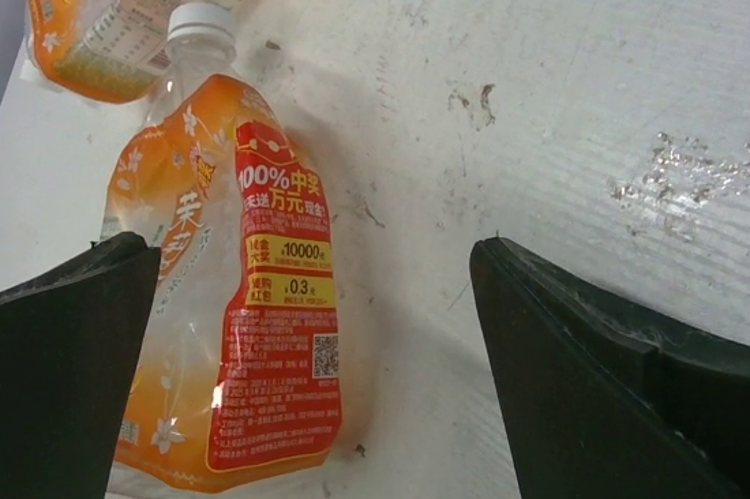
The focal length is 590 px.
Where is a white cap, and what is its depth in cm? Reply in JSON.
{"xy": [198, 17], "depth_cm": 26.0}
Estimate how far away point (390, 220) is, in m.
0.218
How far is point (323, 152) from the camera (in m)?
0.250
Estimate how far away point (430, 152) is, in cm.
21.2
